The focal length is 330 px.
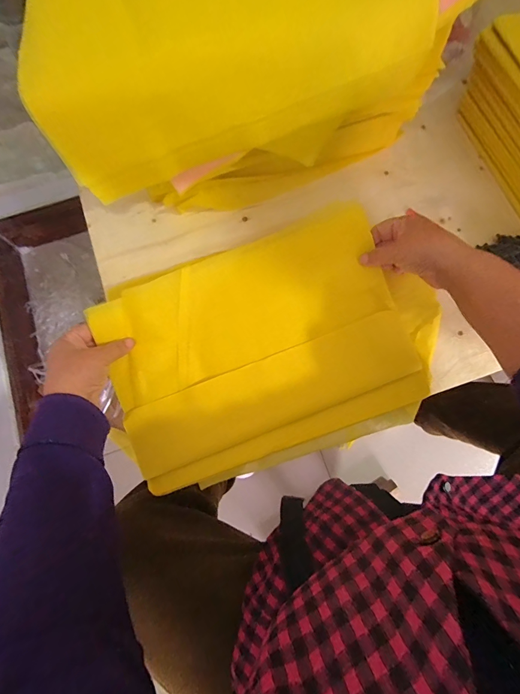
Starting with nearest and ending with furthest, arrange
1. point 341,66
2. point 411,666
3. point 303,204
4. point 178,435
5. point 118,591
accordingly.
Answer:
point 411,666
point 118,591
point 341,66
point 178,435
point 303,204

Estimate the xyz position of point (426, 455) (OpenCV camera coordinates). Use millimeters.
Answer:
(363, 237, 731)

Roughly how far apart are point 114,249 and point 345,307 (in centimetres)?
33.4

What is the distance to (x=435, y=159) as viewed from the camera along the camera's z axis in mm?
504

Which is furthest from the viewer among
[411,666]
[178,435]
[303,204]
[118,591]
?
[303,204]

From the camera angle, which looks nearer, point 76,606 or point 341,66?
point 76,606

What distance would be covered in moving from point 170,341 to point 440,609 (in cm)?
34.9

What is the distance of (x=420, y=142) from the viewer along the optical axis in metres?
0.51

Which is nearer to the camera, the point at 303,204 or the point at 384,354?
the point at 384,354

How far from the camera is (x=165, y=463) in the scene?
0.40 metres

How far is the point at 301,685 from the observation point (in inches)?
7.56

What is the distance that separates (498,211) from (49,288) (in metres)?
1.01

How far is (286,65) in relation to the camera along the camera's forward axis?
305 millimetres

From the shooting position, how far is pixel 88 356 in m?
0.35

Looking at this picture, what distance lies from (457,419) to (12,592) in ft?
2.18

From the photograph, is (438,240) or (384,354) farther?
(384,354)

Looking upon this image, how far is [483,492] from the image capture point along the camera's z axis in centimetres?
41.8

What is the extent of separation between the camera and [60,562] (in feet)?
0.86

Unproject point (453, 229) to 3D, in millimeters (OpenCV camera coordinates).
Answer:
(271, -165, 469)

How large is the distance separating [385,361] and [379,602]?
261mm

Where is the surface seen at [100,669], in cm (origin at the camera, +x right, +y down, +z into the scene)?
(-11.4, 23.2, 24.1)

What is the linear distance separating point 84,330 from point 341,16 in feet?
1.29

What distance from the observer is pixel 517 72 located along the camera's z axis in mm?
389
